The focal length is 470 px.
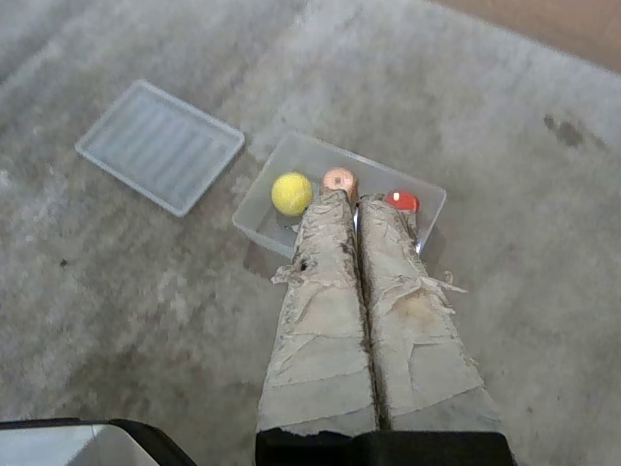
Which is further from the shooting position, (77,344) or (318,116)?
(318,116)

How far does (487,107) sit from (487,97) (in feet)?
0.06

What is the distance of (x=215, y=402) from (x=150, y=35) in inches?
28.94

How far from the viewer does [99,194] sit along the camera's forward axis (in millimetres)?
812

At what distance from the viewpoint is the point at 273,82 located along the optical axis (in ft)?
2.85

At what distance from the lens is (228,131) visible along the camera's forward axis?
32.61 inches

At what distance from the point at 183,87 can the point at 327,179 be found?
374mm

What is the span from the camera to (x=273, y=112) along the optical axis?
2.760ft

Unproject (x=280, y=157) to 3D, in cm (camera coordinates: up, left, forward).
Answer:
(12.8, 5.3, 79.4)

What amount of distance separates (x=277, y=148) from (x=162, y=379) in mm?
404

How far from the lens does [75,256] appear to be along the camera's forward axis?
0.77m

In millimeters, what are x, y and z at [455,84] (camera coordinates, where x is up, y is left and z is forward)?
(262, -254, 823)

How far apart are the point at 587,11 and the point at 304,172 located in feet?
2.04

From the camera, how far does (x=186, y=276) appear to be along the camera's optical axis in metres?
0.73

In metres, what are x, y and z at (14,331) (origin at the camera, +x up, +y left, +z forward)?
(-0.155, 0.468, 0.730)

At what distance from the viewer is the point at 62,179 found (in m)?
0.83

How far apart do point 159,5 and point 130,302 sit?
0.65 m

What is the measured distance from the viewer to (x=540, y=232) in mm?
698

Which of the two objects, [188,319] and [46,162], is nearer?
[188,319]

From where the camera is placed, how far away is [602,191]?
716 mm

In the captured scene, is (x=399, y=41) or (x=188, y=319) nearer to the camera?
(x=188, y=319)
